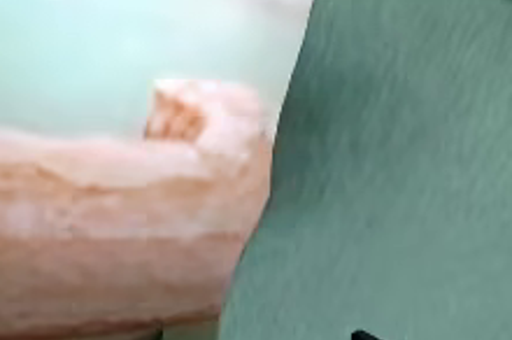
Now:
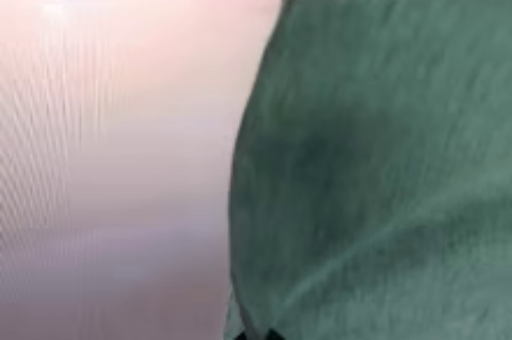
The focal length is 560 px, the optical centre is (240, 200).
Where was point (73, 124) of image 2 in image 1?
out of view
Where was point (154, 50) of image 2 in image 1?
out of view
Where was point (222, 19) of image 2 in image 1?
out of view
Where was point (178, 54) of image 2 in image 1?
out of view
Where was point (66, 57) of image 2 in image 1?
out of view
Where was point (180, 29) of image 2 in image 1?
out of view
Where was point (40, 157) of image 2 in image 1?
out of view
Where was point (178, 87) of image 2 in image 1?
out of view
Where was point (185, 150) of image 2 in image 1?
out of view
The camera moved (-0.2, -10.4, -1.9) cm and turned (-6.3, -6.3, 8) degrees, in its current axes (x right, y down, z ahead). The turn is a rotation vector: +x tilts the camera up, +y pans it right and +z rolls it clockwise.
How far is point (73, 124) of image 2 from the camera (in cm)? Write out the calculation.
Same point in image 1: out of view, so can't triangulate
Estimated depth ≈ 17.3 cm
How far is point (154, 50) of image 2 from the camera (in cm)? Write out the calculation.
Same point in image 1: out of view, so can't triangulate
Estimated depth ≈ 16.7 cm
